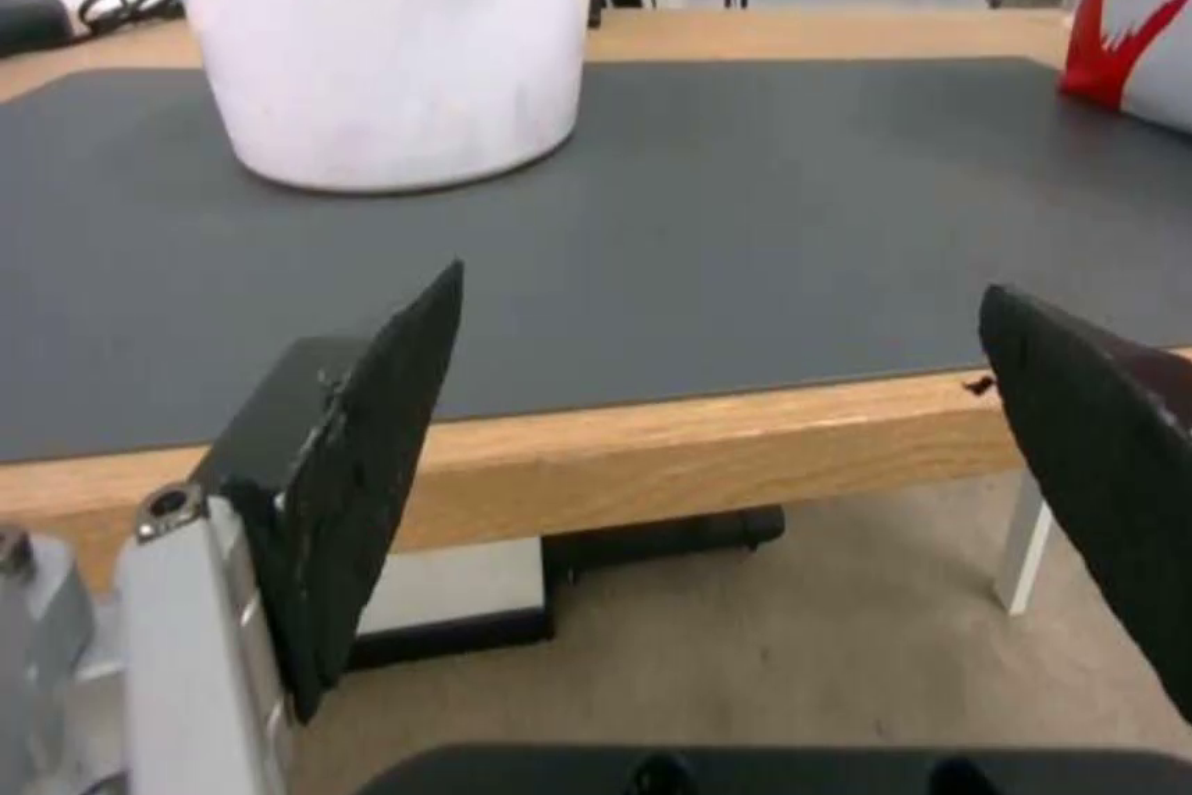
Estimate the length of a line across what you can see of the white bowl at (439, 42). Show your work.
Real size ≈ 18.7 cm
Edge pixels: (203, 59), (584, 32)
Size in the image = sqrt((584 - 203)^2 + (59 - 32)^2) = 382 px
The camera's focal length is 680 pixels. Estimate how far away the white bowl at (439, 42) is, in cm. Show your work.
Distance = focal length * real size / size in the image = 680 * 18.7 / 382 = 33.3 cm
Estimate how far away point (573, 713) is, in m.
1.03
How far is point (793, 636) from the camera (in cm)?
114.1
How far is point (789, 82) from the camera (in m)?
0.53
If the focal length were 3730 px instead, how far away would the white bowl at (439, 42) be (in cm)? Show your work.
Distance = focal length * real size / size in the image = 3730 * 18.7 / 382 = 182.6 cm
